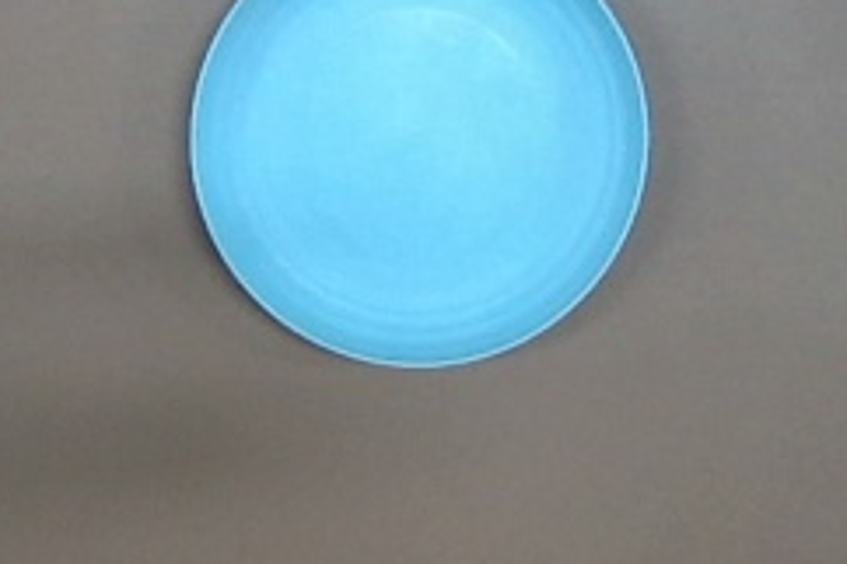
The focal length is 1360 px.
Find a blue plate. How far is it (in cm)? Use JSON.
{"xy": [421, 113], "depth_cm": 60.8}
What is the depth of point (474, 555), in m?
0.640
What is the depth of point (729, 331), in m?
0.623
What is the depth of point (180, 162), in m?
0.612
